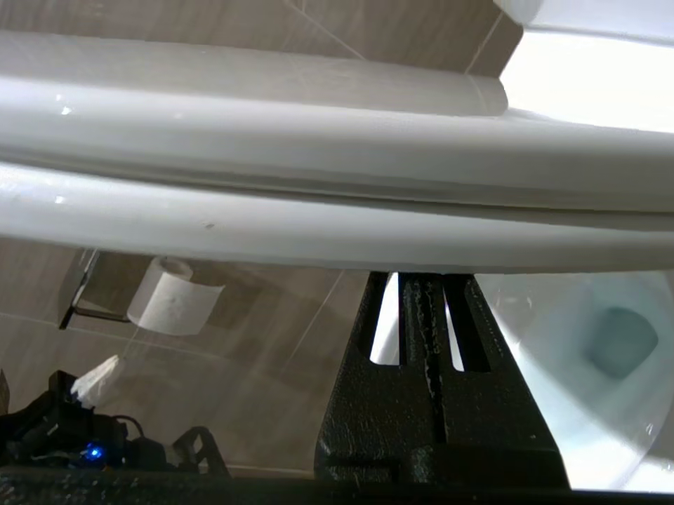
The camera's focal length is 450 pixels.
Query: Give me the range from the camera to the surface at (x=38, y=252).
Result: 28.3 inches
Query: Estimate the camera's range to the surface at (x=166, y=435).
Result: 38.1 inches
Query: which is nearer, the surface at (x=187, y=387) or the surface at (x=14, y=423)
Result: The surface at (x=14, y=423)
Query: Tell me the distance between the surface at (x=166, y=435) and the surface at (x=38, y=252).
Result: 18.3 inches
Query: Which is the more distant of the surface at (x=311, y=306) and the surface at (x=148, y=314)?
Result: The surface at (x=311, y=306)
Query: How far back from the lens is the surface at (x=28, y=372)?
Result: 31.4 inches
